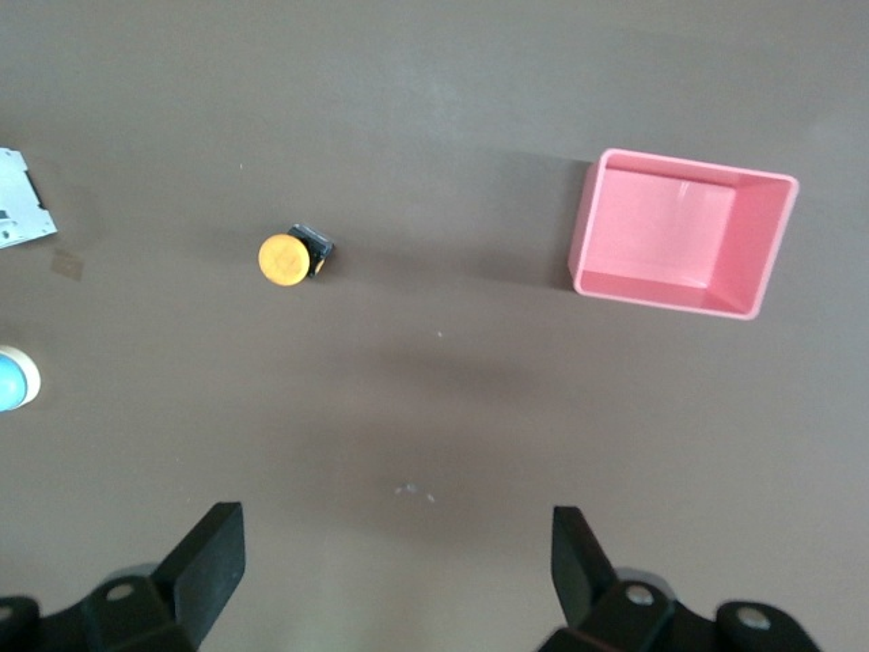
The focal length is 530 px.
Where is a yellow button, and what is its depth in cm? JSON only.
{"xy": [285, 258], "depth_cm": 39.4}
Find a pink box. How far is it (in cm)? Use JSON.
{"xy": [676, 234], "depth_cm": 45.3}
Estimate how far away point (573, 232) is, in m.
0.45
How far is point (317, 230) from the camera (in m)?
0.46
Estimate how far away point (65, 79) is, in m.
0.43
